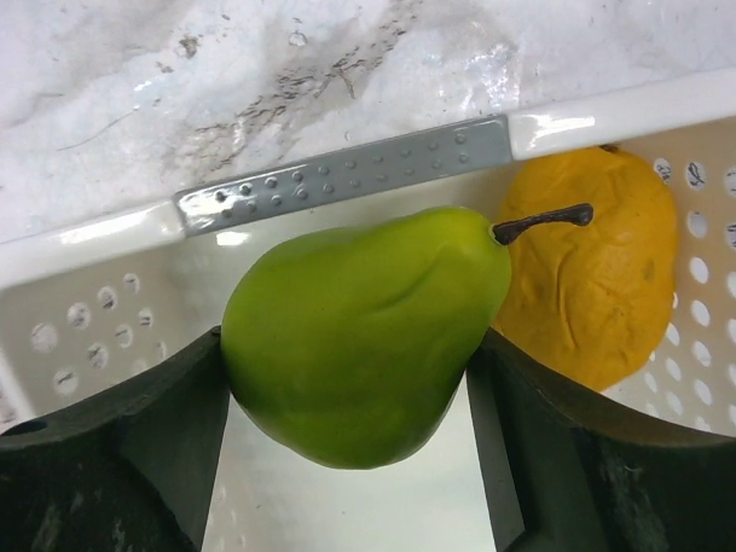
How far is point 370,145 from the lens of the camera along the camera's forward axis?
107mm

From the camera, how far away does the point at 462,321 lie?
112 mm

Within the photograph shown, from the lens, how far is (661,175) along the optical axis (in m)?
0.145

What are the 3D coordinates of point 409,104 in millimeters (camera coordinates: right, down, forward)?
(16, -67, 183)

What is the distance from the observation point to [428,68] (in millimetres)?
179

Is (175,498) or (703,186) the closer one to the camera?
(175,498)

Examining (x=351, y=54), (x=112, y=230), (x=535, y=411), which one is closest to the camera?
(x=535, y=411)

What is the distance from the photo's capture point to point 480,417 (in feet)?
0.444

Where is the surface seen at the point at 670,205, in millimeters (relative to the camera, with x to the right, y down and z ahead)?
(89, -21, 137)

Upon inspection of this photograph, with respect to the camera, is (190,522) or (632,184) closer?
(190,522)

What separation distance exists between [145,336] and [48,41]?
118 millimetres

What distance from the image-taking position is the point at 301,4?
0.174m

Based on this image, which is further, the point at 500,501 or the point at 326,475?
the point at 326,475

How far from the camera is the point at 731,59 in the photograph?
0.175 meters

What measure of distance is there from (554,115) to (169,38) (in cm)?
14.9

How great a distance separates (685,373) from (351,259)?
0.419ft

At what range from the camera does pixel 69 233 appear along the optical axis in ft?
0.378

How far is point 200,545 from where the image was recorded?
0.368 feet

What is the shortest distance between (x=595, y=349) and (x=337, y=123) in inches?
4.88

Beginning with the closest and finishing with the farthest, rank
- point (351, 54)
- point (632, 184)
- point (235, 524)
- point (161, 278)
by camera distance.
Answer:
point (632, 184) < point (351, 54) < point (161, 278) < point (235, 524)

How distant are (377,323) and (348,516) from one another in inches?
6.89

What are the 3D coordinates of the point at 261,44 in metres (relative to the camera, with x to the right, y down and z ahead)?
(-0.040, -0.088, 0.179)

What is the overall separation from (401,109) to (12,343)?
0.490 ft
